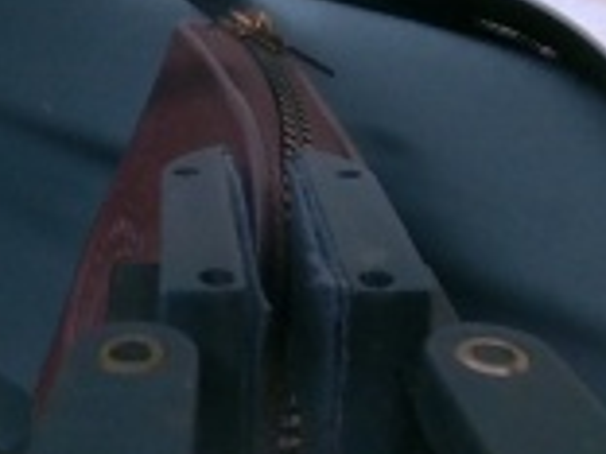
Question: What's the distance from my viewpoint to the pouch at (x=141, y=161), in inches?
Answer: Approximately 6.2 inches

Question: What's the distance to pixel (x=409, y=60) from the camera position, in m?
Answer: Approximately 0.203 meters

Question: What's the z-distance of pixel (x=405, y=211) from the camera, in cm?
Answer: Approximately 19.8 centimeters

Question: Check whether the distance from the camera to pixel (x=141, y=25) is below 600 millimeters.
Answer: Yes

